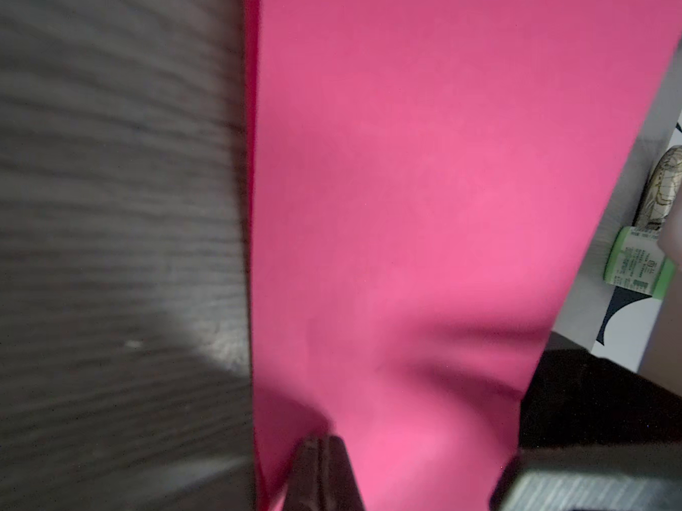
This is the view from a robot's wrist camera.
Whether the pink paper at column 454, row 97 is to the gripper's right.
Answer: Yes
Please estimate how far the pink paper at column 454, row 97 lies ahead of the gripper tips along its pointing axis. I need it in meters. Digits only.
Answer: 0.008
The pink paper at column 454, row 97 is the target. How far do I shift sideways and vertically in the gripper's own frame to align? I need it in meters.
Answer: right 0.027 / up 0.086
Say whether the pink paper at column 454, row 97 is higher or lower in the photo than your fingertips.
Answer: Higher
